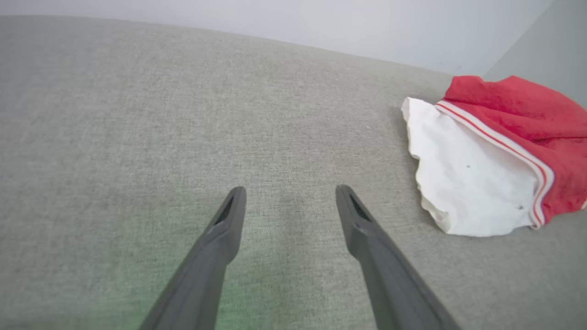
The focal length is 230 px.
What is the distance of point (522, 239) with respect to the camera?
176 millimetres

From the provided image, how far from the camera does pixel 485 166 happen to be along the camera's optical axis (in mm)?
191

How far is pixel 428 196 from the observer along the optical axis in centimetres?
17.1

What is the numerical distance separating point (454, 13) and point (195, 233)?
61.9 centimetres

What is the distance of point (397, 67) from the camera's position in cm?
30.1

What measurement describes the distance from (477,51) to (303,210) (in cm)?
67.4

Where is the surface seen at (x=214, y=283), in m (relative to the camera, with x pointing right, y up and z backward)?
(-0.024, -0.038, -0.068)

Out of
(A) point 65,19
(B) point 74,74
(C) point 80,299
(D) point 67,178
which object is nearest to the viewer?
(C) point 80,299

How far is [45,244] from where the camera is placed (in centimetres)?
10.8

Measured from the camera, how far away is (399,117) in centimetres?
23.3

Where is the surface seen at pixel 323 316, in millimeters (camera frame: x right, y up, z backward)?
(17, -85, -119)

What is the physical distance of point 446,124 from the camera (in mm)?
212

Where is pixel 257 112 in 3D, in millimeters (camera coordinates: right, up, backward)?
(-29, 40, -195)

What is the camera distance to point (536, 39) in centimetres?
57.7

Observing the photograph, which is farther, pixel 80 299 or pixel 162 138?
pixel 162 138

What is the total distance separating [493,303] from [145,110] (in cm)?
28.2

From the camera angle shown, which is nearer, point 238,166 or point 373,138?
point 238,166

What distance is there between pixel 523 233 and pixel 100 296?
0.296 metres

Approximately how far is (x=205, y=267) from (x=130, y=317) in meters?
0.075

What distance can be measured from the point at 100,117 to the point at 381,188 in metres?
0.214

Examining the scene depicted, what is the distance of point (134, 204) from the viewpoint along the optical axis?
0.128 meters

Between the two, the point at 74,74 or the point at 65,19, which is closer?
the point at 74,74

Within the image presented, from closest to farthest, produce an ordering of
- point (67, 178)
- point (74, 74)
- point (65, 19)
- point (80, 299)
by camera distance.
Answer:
point (80, 299) < point (67, 178) < point (74, 74) < point (65, 19)
